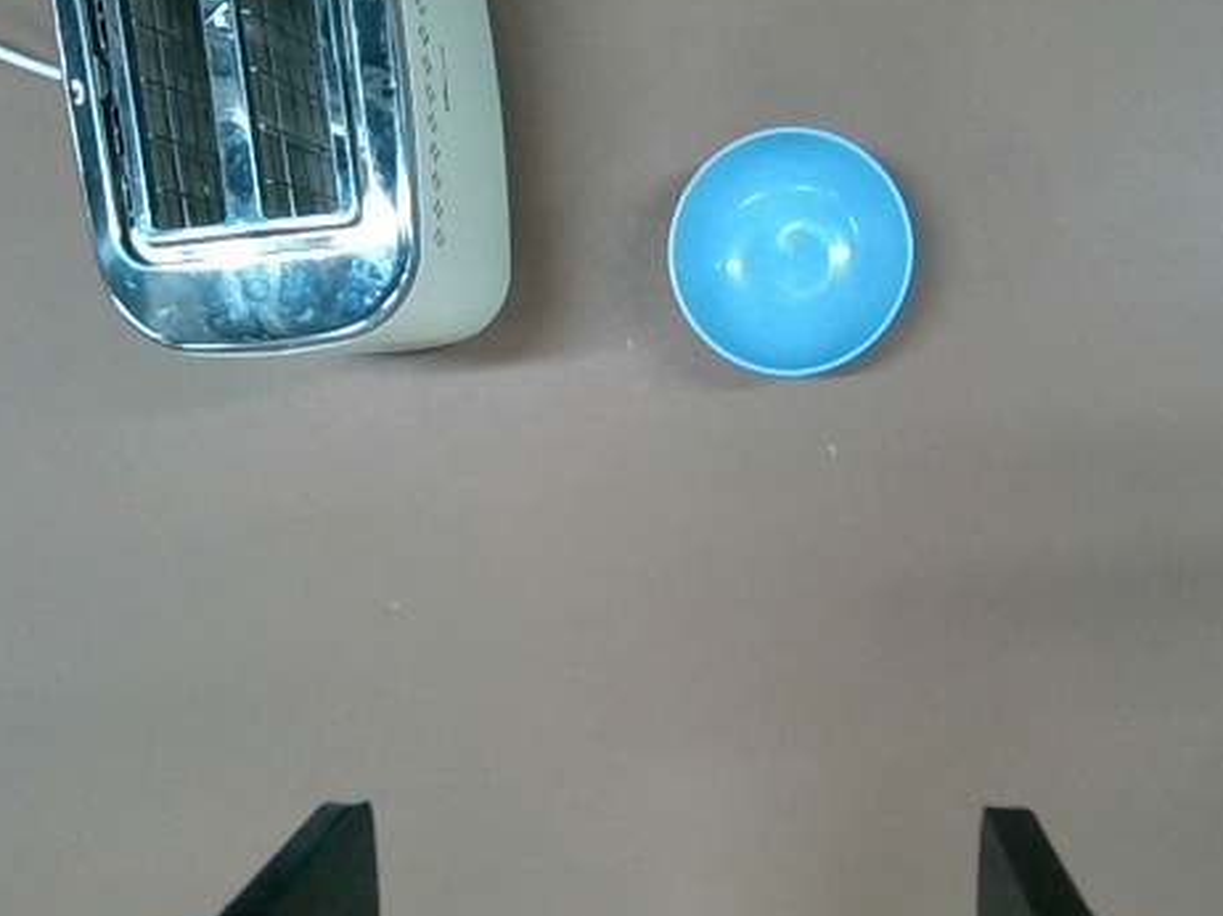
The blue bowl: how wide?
Around 5.5 inches, I'd say.
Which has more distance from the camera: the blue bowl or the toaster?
The blue bowl is deeper.
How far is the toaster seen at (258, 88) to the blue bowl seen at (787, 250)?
Looks like 11.4 inches.
